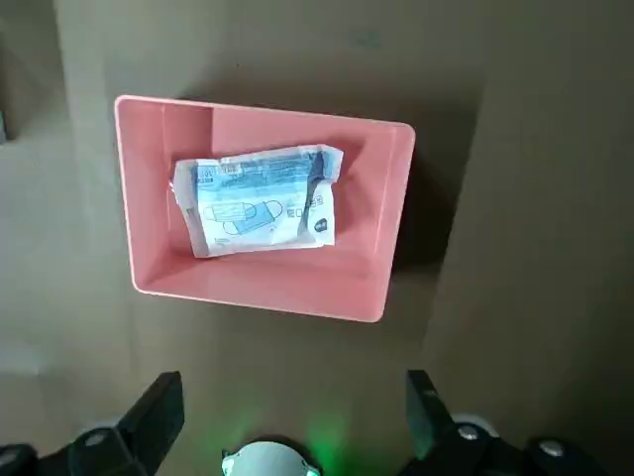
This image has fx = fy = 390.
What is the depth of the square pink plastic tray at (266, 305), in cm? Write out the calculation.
Actual size ≈ 25.2 cm
Edge pixels: (245, 306), (266, 110)
Size in the image = √((266 - 245)² + (306 - 110)²) = 197 px
Depth = focal length × actual size / size in the image = 390 × 25.2 / 197 = 49.9 cm
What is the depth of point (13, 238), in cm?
59.7
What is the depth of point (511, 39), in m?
0.44
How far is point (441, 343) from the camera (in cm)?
60.1
